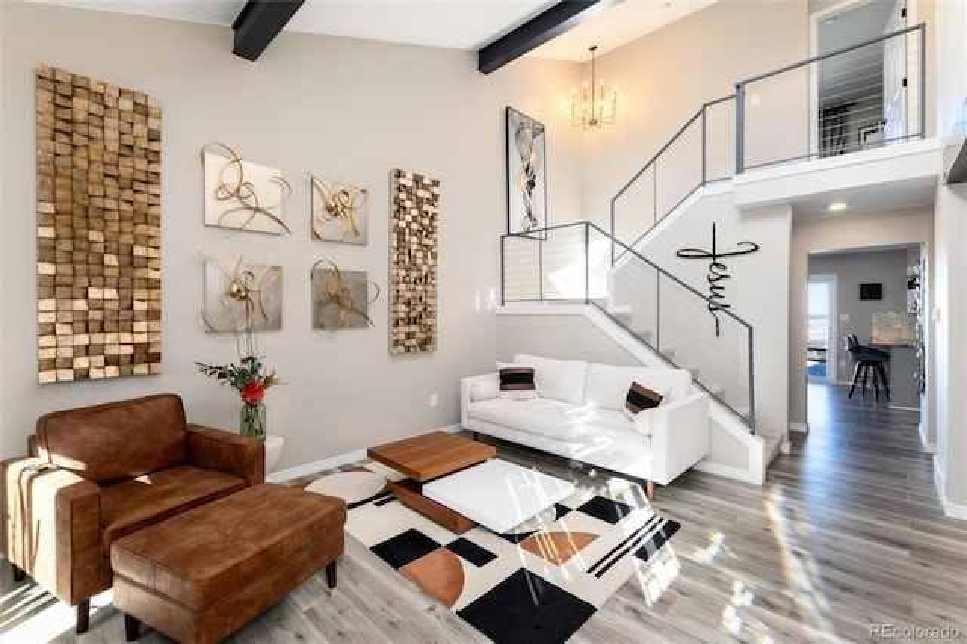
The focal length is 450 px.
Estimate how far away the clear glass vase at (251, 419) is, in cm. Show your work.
Opposite edges: (259, 401), (259, 440)
Actual size ≈ 27.6 cm
Apparent size = 440 − 401 = 39 px
Depth = focal length × actual size ÷ apparent size = 450 × 27.6 ÷ 39 = 318.5 cm
